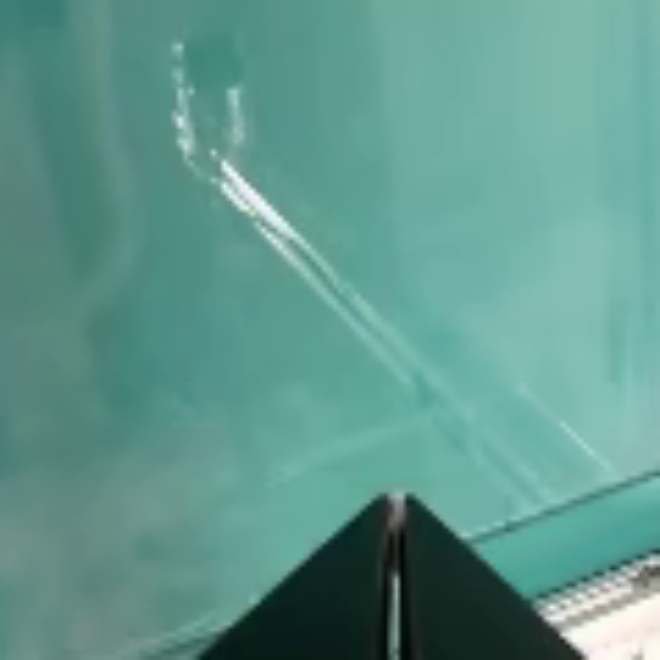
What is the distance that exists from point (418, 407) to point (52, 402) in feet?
0.332

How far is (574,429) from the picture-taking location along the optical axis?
396 millimetres

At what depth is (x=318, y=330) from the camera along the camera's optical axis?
352 millimetres

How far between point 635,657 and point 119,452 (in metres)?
0.196

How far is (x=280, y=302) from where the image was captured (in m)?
0.345

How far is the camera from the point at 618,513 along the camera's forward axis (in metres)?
0.416

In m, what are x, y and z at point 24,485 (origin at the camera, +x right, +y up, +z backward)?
(-0.077, -0.039, -0.341)

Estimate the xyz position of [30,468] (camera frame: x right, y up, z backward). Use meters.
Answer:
(-0.075, -0.035, -0.340)

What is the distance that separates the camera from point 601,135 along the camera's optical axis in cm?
35.8

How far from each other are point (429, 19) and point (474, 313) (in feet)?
0.274

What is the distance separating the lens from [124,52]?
12.05 inches

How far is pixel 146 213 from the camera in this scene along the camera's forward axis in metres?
0.323

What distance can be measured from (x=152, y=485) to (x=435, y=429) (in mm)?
81

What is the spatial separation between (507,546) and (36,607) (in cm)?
14.0

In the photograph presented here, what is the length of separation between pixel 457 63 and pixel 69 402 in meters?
0.129

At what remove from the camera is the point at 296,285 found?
0.345m

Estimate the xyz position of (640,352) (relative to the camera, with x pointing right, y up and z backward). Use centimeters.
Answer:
(9.2, -0.7, -39.3)

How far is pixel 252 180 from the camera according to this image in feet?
1.079
